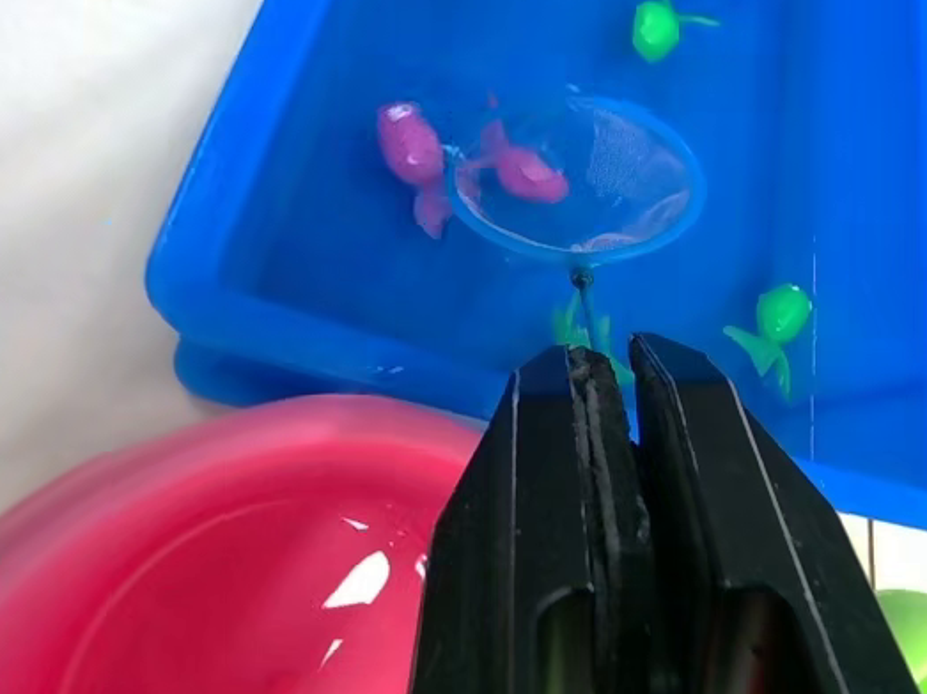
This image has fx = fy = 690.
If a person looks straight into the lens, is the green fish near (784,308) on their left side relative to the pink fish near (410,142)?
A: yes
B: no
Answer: A
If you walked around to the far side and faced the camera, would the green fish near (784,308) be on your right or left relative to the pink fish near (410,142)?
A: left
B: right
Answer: A
